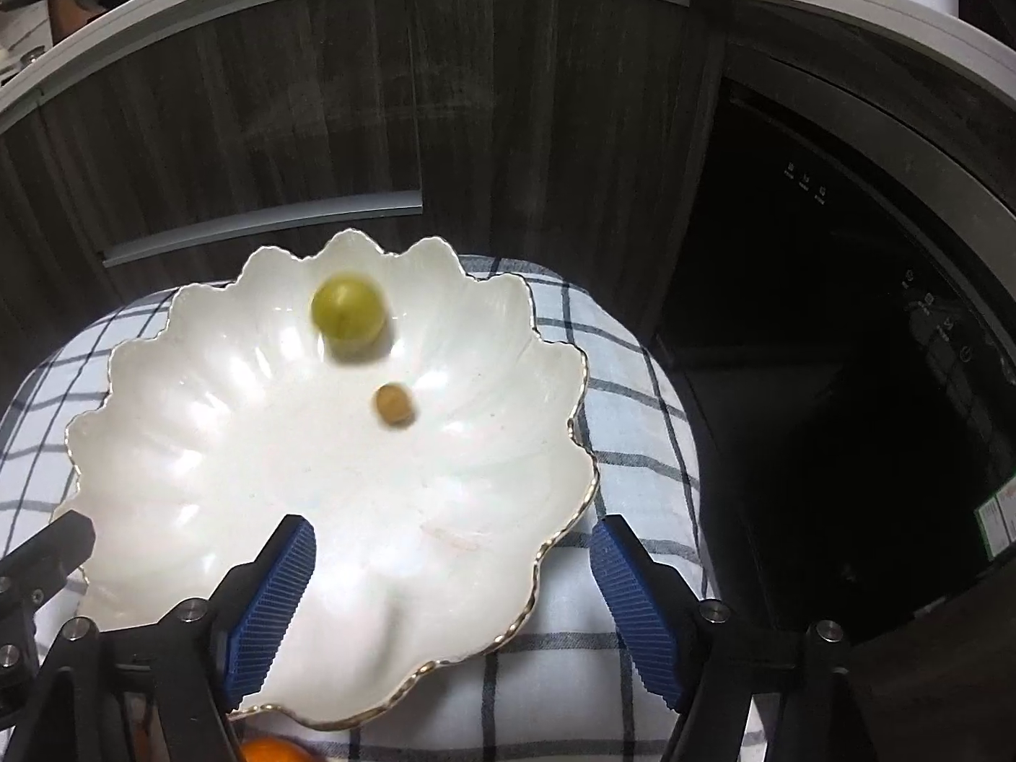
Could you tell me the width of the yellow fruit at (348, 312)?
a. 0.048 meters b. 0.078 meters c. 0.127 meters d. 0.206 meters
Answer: a
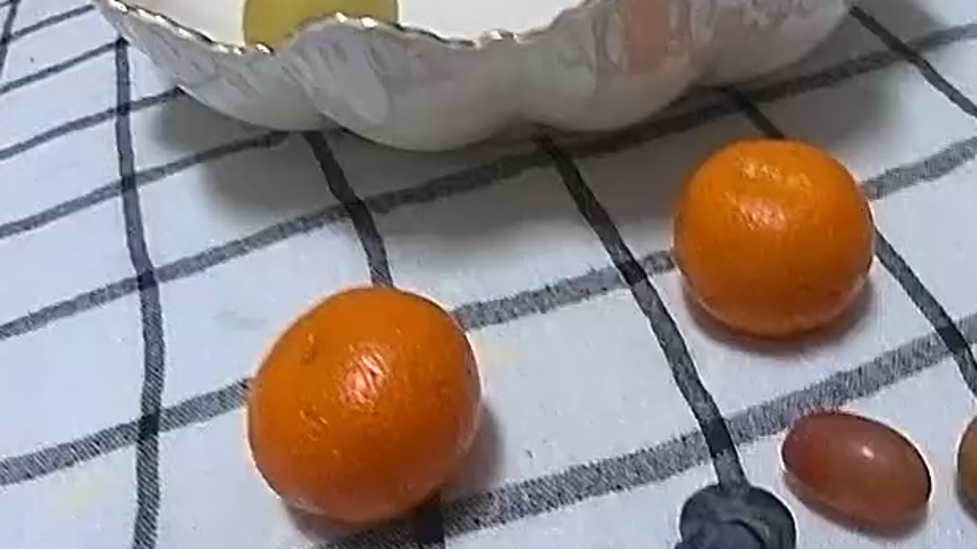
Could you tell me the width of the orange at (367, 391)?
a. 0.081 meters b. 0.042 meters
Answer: b
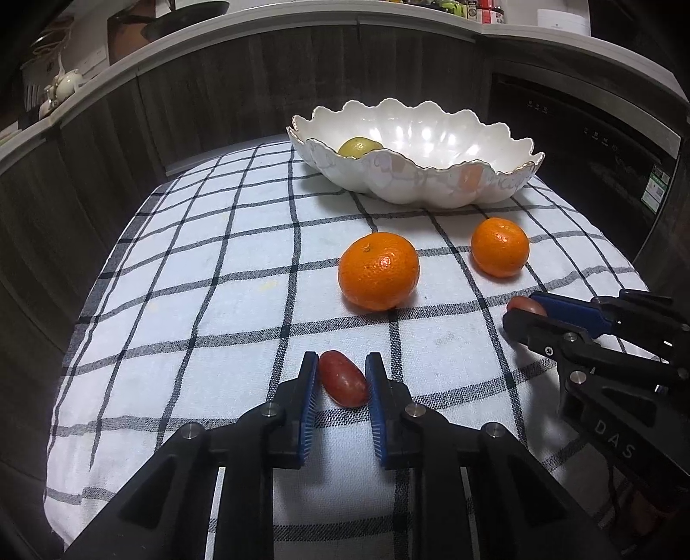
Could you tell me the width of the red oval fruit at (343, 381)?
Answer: 0.018 meters
